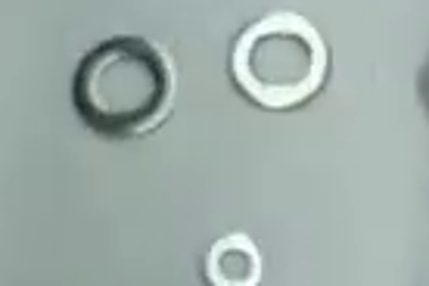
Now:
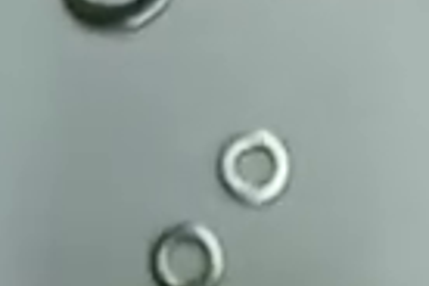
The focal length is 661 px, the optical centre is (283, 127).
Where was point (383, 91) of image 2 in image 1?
[347, 206]
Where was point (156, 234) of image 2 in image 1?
out of view
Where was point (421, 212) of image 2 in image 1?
out of view
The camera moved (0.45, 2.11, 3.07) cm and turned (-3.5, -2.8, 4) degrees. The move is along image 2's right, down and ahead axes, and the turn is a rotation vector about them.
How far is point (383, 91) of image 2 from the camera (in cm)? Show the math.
In image 1: (347, 206)
Lens distortion: small
With the camera's turn undone = (347, 206) rotated by (3.5, 2.8, -4) degrees = (383, 160)
Disparity in y = 160 - 91 = 69 px
Pixels from centre = 160 - 127 = 33 px
Depth = (focal length · move down - pixels from centre · move ahead) / disparity = (661 · 2.11 - 33 · 3.07) / 69 = (1394.71 - 101.31) / 69 = 1293.4 / 69 = 18.7 cm
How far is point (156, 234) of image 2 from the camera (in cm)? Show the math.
In image 1: out of view, so can't triangulate
Depth ≈ 17.0 cm
